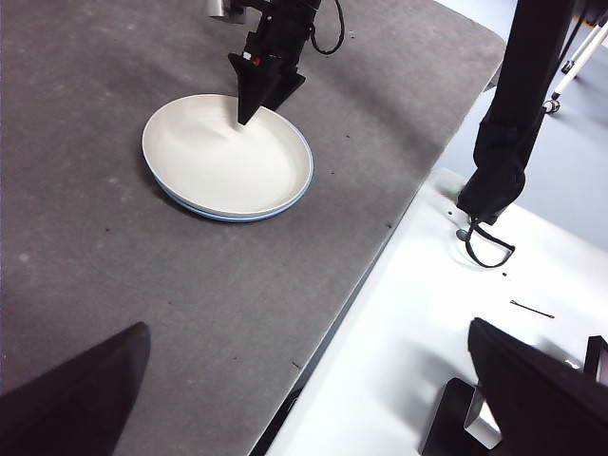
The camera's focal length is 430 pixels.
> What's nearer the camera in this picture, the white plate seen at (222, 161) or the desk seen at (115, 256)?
the desk
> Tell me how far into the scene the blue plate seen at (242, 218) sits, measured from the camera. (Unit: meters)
0.499 m
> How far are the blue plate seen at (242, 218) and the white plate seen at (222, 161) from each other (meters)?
0.098 m
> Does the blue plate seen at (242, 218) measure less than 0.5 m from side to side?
yes
